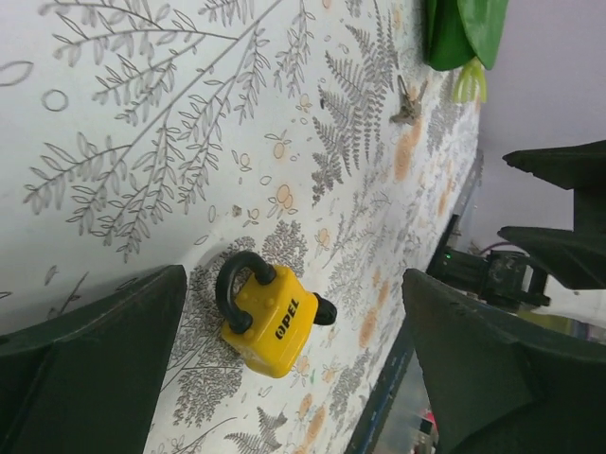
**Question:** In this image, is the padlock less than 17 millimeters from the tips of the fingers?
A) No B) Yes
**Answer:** A)

